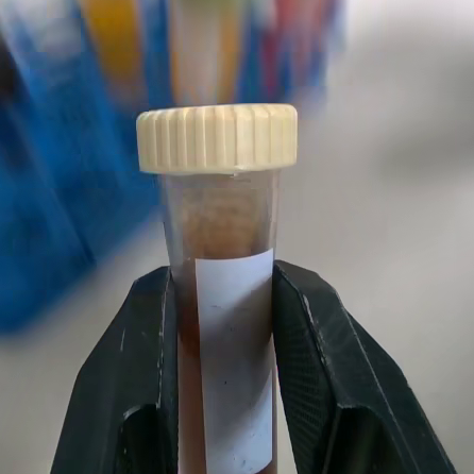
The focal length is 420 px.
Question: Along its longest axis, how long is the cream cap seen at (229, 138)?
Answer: 31mm

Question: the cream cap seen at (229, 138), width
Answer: 12mm

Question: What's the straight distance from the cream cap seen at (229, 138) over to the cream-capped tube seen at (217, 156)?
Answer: 4mm

